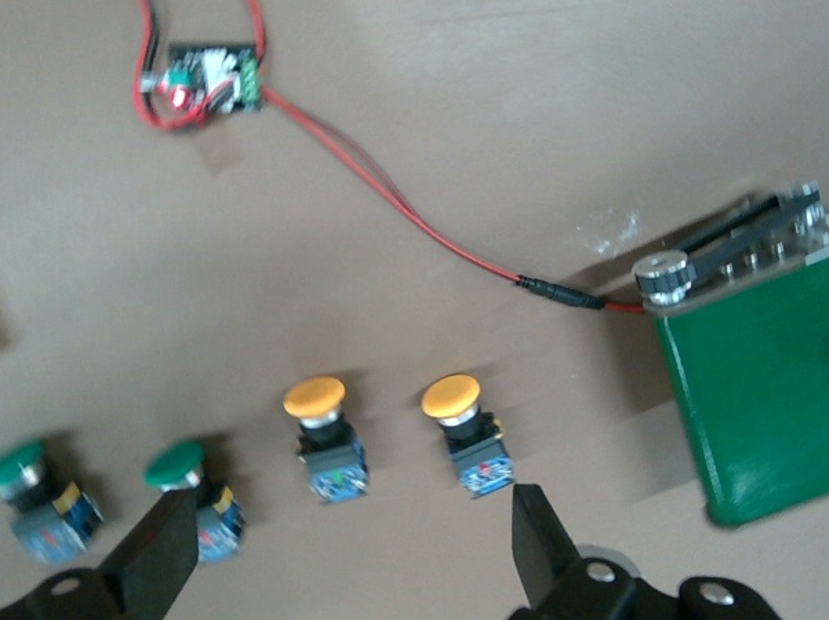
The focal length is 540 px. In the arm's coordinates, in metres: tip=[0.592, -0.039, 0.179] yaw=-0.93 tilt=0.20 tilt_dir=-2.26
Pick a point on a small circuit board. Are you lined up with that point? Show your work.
Small circuit board: at (210, 81)
Going straight down, the gripper lands at: (361, 312)
Offset right in the picture: about -0.078 m
Offset up in the picture: about 0.140 m
Picture right, in the arm's axes = (cos(yaw), sin(yaw)) = (cos(-0.93), sin(-0.93)) = (0.598, -0.802)
Picture up, in the arm's axes = (-sin(yaw), cos(yaw)) = (0.802, 0.598)
Move = offset right * picture right + offset up * picture up = -0.078 * (0.598, -0.802) + 0.140 * (0.802, 0.598) = (0.066, 0.146) m
Target = tip + move = (0.592, -0.039) + (0.066, 0.146) = (0.658, 0.107) m
Distance to move = sqrt(0.066^2 + 0.146^2) = 0.160 m
Lined up (within 0.02 m)? 0.160 >= 0.02, so no
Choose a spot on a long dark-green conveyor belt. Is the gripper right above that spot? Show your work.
Long dark-green conveyor belt: at (762, 372)
Going straight down, the gripper lands at: (361, 312)
Offset right in the picture: about 0.222 m
Offset up in the picture: about -0.021 m
Picture right, in the arm's axes = (cos(yaw), sin(yaw)) = (cos(-0.93), sin(-0.93)) = (0.598, -0.802)
Picture up, in the arm's axes = (-sin(yaw), cos(yaw)) = (0.802, 0.598)
Move = offset right * picture right + offset up * picture up = 0.222 * (0.598, -0.802) + (-0.021) * (0.802, 0.598) = (0.116, -0.191) m
Target = tip + move = (0.592, -0.039) + (0.116, -0.191) = (0.708, -0.230) m
Distance to move = sqrt(0.116^2 + (-0.191)^2) = 0.223 m
Lined up (within 0.02 m)? 0.223 >= 0.02, so no
